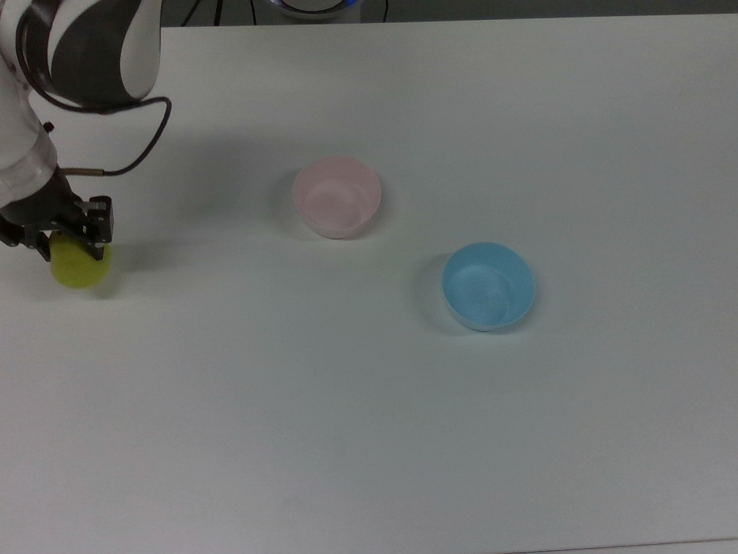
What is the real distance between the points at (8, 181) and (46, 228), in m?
0.141
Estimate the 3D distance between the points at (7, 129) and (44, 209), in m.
0.119
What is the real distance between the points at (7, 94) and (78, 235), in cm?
22.1
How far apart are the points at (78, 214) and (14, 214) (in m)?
0.069
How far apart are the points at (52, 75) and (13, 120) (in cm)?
5.2
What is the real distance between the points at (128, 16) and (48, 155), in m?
0.165
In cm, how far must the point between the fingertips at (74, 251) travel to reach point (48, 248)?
2.9
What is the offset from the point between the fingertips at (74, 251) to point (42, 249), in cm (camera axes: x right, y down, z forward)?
-2.5, -0.2, -2.9
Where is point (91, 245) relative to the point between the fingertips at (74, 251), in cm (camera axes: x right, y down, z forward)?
3.4, -0.6, -3.4
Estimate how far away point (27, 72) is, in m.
0.589
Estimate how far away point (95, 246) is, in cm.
80.8
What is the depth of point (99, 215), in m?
0.740
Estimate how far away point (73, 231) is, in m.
0.754
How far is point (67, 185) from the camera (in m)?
0.713
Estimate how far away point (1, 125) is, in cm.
57.6
